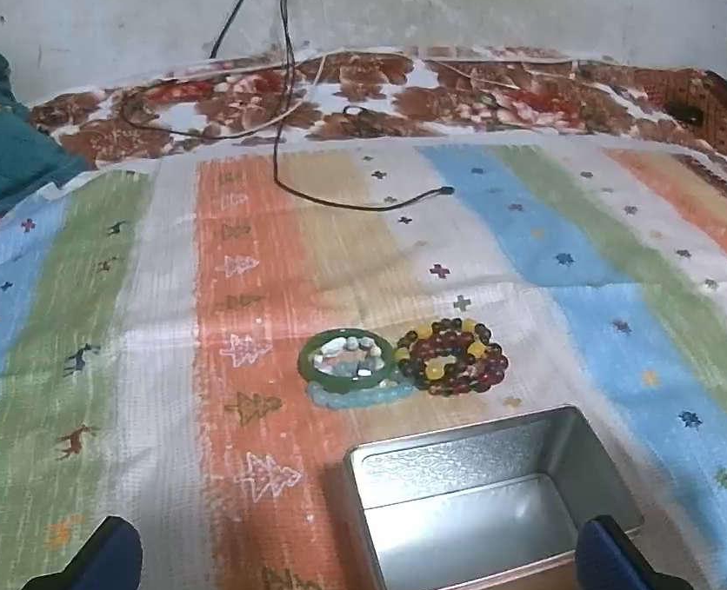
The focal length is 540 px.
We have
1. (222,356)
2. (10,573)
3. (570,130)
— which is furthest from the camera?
(570,130)

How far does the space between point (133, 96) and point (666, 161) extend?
100.2 centimetres

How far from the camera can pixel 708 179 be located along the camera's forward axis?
32.11 inches

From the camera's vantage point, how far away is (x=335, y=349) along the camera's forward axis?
1.393 ft

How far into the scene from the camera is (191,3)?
3.011ft

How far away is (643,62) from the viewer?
1.136m

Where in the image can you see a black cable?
(356, 207)

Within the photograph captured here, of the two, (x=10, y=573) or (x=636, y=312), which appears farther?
(x=636, y=312)

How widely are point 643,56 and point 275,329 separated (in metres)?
1.221

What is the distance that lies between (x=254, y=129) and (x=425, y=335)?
1.771ft

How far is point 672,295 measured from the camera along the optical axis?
505mm

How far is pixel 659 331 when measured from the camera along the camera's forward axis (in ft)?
1.490

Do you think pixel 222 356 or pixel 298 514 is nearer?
pixel 298 514

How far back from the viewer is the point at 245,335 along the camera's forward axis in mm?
436

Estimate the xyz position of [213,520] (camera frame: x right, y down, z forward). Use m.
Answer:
(-0.090, 0.132, 0.288)

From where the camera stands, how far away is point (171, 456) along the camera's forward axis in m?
0.329

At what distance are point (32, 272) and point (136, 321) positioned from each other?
0.200 meters

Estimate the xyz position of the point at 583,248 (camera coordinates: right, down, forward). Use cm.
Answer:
(24.6, -5.8, 56.6)
